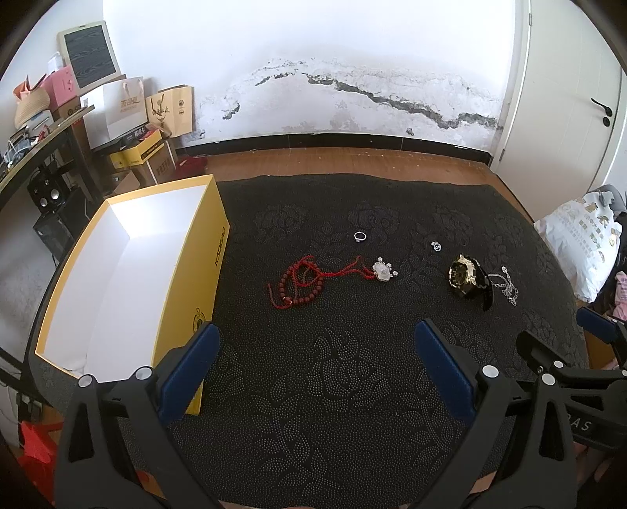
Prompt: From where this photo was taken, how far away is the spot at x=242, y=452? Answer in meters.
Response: roughly 0.18 m

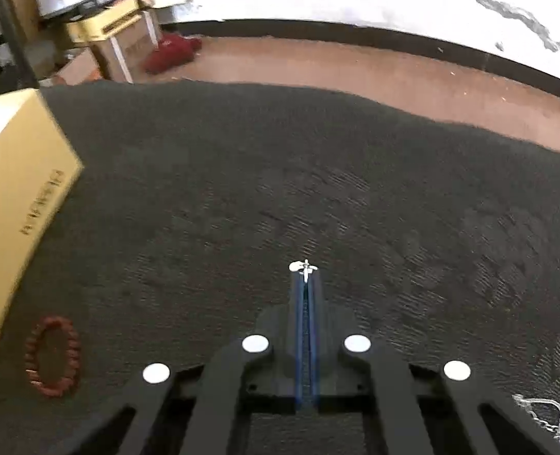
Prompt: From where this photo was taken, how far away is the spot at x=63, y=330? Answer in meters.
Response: roughly 0.20 m

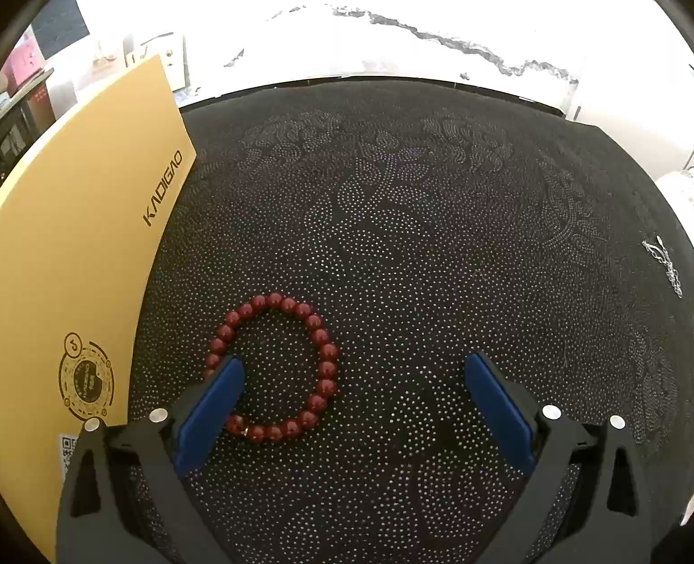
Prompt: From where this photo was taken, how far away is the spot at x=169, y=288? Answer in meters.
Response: roughly 0.13 m

